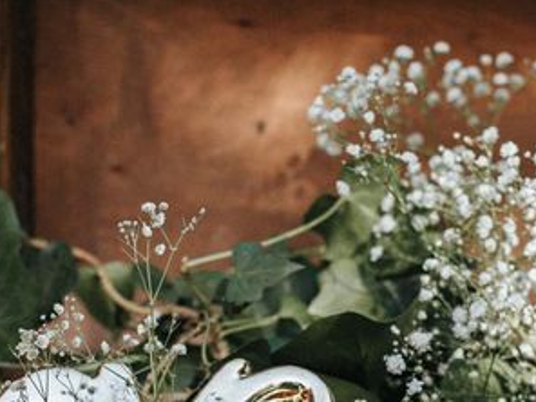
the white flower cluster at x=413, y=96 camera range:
33.2in
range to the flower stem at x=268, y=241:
29.5in
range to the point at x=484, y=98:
33.7in
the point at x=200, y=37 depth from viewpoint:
34.2in
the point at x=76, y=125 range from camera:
34.4in
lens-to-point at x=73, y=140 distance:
34.4in
